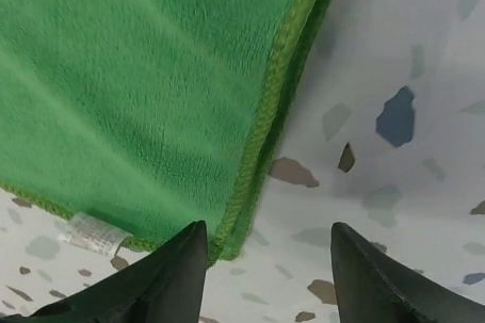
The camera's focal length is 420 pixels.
required lateral move for the tag ... left
range to the green towel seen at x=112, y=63 from gripper tips ... 0.078 metres
the tag offset from the jaw tips along pointing direction ... 0.020 metres
